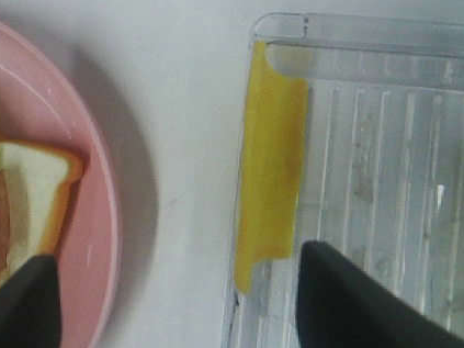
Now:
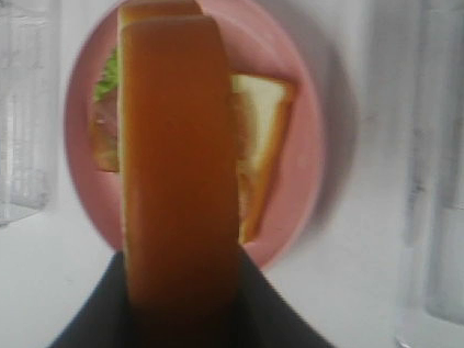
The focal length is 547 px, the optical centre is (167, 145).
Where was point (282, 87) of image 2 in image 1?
[65, 162]
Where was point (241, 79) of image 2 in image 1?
[9, 149]
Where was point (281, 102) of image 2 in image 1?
[63, 183]
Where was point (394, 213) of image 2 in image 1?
[201, 326]
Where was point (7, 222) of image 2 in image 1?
out of view
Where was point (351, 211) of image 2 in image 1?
[150, 324]
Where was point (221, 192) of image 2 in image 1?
moved
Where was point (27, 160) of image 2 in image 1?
out of view
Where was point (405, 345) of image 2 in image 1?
out of view
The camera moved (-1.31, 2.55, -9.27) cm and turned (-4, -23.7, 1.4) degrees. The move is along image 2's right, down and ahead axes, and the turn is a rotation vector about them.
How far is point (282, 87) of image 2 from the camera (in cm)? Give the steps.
In image 1: (65, 162)
Lens distortion: small
Without the rotation = (65, 162) rotated by (4, 23.7, -1.4) degrees = (295, 123)
Parallax in y = 123 − 87 = 36 px
Pixels from centre = 123 − 145 = -22 px
Depth = (focal length × move down − pixels from centre × move ahead) / parallax = (547 × 2.55 − (-22) × (-9.27)) / 36 = (1394.85 − 203.94) / 36 = 1190.91 / 36 = 33.1 cm
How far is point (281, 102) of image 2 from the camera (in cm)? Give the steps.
In image 1: (63, 183)
Lens distortion: small
Without the rotation = (63, 183) rotated by (4, 23.7, -1.4) degrees = (293, 144)
Parallax in y = 144 − 102 = 42 px
Pixels from centre = 144 − 145 = -1 px
Depth = (focal length × move down − pixels from centre × move ahead) / parallax = (547 × 2.55 − (-1) × (-9.27)) / 42 = (1394.85 − 9.27) / 42 = 1385.58 / 42 = 33.0 cm
